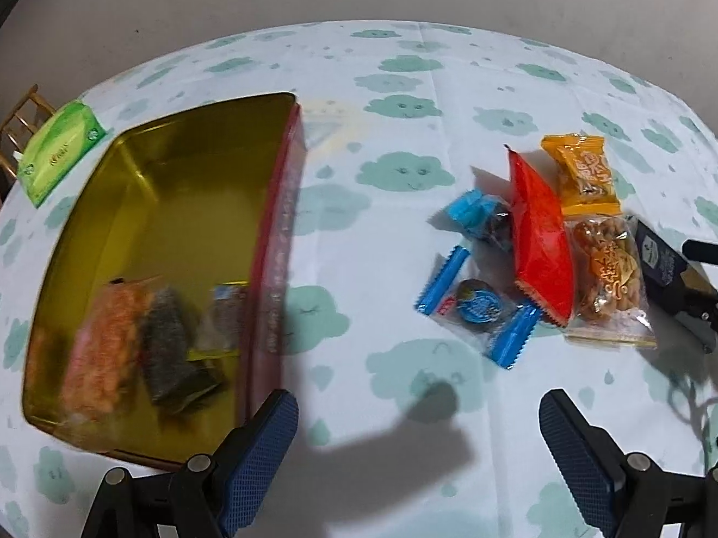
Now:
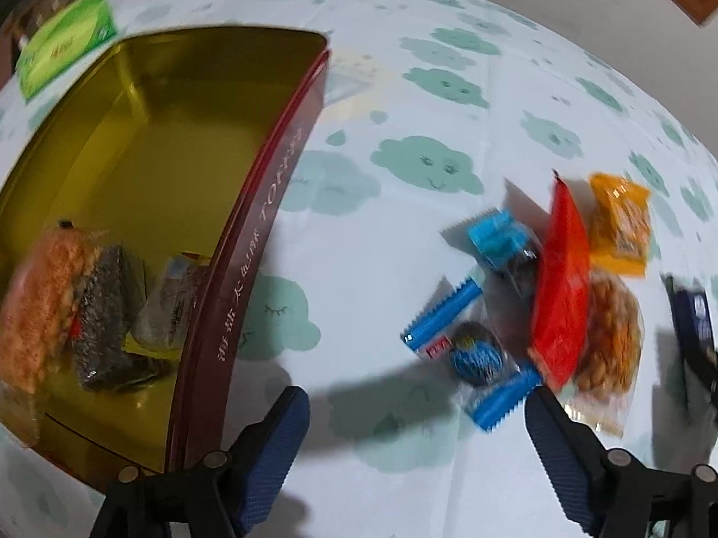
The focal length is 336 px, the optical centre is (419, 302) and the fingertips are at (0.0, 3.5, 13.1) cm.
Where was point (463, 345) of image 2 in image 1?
[465, 297]
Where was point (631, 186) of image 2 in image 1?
[584, 139]
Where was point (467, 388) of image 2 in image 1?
[481, 335]
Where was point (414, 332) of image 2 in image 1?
[424, 301]
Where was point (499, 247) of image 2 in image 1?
[475, 216]
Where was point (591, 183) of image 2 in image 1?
[544, 147]
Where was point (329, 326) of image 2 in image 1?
[355, 313]
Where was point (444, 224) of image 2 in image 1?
[429, 214]
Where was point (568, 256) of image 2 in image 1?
[532, 206]
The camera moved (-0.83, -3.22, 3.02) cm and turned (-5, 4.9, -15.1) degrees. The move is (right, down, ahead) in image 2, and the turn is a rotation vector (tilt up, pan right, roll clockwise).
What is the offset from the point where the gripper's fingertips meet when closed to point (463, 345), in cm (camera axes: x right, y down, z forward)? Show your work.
Match in image 1: (465, 297)
Lens distortion: small
Corrected for the turn = (465, 297) rotated by (5, -4.9, 15.1) degrees = (440, 276)
Disparity in y = 276 - 345 = -69 px
Pixels from centre = 276 - 302 = -26 px
Depth = (focal length · move down - pixels from centre · move ahead) / disparity = (336 · (-3.22) - (-26) · 3.02) / (-69) = (-1081.92 - (-78.52)) / (-69) = -1003.4 / (-69) = 14.5 cm
Right of the camera = (x - centre x) · depth / focal length = (463 - 419) · 14.5 / 336 = 1.9 cm
Down from the camera = (y - centre y) · depth / focal length = (345 - 302) · 14.5 / 336 = 1.9 cm
Offset = (right, down, depth) - fingertips = (1.9, 1.9, 14.5) - (0.0, 3.5, 13.1) = (1.9, -1.6, 1.4) cm
Between the fingers? no
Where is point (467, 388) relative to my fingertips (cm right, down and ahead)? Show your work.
Match in image 1: (481, 335)
Lens distortion: small
Corrected for the turn = (481, 335) rotated by (5, -4.9, 15.1) degrees = (445, 317)
Disparity in y = 317 - 388 = -71 px
Pixels from centre = 317 - 302 = 15 px
Depth = (focal length · move down - pixels from centre · move ahead) / disparity = (336 · (-3.22) - 15 · 3.02) / (-71) = (-1081.92 - 45.3) / (-71) = -1127.22 / (-71) = 15.9 cm
Right of the camera ≈ 2.4 cm
Down from the camera ≈ 4.2 cm
Offset = (right, down, depth) - fingertips = (2.4, 4.2, 15.9) - (0.0, 3.5, 13.1) = (2.4, 0.7, 2.8) cm
Between the fingers? no
